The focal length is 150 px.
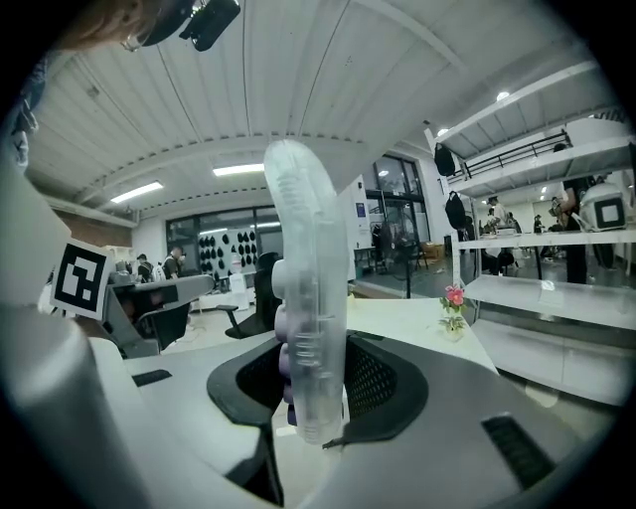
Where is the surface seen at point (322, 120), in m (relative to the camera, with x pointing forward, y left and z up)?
(1.635, -0.037, 1.847)

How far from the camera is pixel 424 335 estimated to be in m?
0.42

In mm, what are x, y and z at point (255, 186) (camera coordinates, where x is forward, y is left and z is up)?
(3272, 1542, 1685)

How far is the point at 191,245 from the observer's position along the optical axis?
10.667 feet

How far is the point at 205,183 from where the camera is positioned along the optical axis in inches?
100.03

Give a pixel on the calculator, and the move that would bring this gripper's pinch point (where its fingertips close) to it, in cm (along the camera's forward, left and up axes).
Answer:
[308,298], offset (-3.5, -0.2, 3.2)

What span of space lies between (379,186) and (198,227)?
592.5 cm

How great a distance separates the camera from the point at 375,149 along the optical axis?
2.07m

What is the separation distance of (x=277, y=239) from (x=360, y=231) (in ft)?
7.68

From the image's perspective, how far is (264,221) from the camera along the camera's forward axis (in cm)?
382.9

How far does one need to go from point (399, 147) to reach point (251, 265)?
7013mm

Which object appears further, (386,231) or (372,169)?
(372,169)

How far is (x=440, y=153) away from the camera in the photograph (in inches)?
30.45

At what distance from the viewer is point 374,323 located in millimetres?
597

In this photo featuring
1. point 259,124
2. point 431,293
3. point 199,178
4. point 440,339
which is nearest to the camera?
point 440,339

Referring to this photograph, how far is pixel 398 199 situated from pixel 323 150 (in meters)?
4.36

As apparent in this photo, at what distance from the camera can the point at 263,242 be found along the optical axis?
12.492 feet

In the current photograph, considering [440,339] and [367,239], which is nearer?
[440,339]
